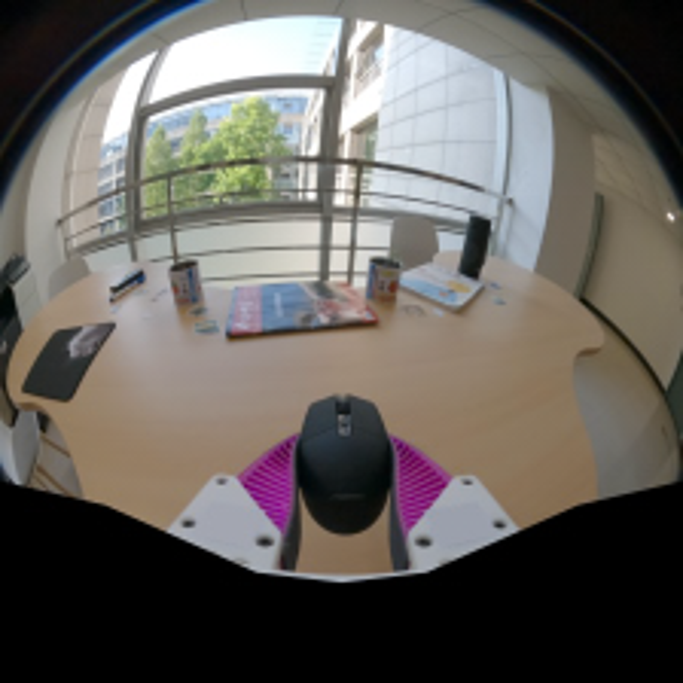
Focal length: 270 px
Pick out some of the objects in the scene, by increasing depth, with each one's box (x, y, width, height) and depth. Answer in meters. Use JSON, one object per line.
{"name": "white magazine", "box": [399, 262, 86, 49], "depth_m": 0.698}
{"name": "black cylindrical speaker", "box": [457, 216, 34, 65], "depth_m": 0.734}
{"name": "white chair", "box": [390, 216, 49, 52], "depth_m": 1.478}

